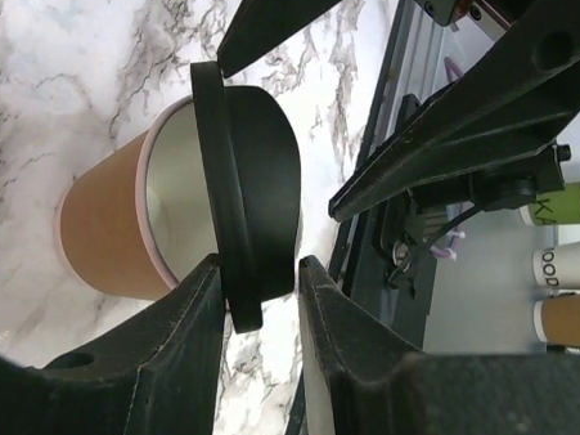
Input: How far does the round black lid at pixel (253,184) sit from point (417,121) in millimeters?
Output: 51 mm
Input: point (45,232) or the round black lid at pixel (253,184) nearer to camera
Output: the round black lid at pixel (253,184)
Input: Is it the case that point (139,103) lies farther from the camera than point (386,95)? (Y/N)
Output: N
